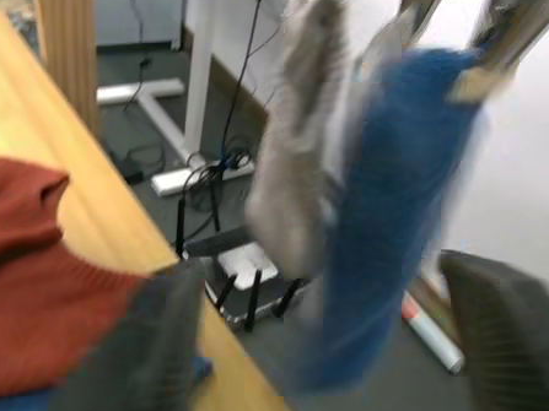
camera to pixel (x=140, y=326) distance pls 7.3 cm
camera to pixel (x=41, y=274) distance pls 26.2 cm
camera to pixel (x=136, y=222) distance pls 31.9 cm
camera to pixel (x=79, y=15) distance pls 43.6 cm
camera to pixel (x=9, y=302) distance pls 24.6 cm
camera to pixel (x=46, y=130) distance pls 38.5 cm
